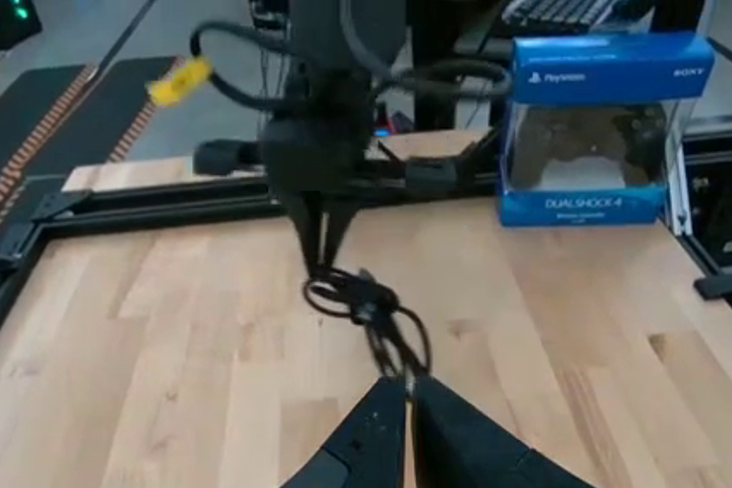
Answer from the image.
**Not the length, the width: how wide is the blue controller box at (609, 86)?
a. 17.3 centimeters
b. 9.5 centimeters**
a

